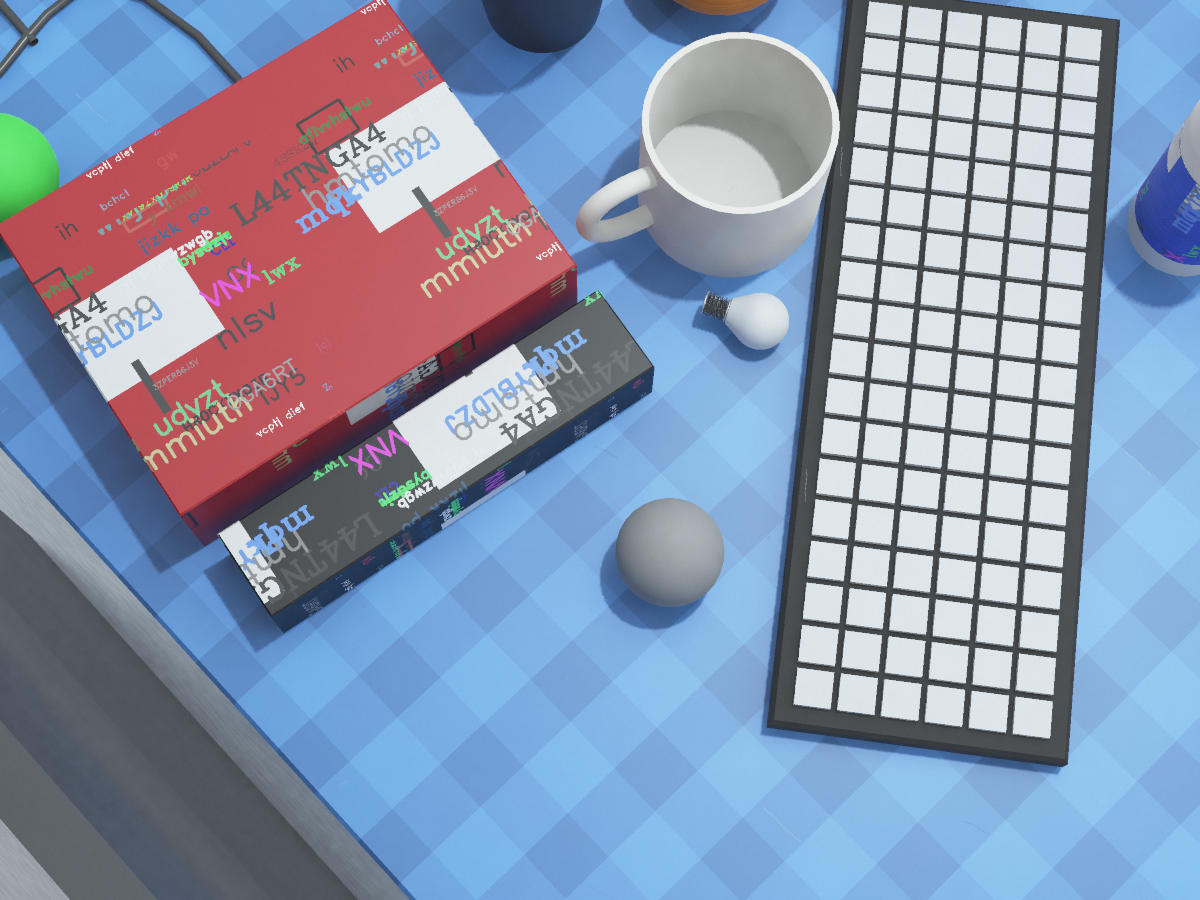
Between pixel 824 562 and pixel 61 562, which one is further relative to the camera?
pixel 61 562

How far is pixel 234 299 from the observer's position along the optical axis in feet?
2.876

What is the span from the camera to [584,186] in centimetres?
95.5

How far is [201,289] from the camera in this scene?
2.880 feet

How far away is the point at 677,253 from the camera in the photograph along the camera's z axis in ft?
3.070

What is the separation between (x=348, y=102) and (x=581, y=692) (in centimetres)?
28.2

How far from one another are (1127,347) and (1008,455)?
0.085m

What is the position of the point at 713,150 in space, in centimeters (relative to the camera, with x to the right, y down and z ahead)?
(5.4, -14.2, 95.6)

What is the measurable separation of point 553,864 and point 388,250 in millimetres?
276

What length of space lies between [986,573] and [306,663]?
302 millimetres

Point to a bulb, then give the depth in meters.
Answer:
[751,318], 0.912 meters

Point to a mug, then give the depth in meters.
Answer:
(727,152), 0.956 meters

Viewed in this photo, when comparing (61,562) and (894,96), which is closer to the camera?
(894,96)

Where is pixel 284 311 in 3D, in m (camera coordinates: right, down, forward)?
(-0.137, -0.060, 0.875)

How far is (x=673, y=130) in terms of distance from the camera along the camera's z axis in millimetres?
959

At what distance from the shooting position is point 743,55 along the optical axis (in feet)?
2.974

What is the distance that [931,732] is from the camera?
2.865 feet

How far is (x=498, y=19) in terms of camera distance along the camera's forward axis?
950mm

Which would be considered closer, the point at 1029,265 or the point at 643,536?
the point at 643,536
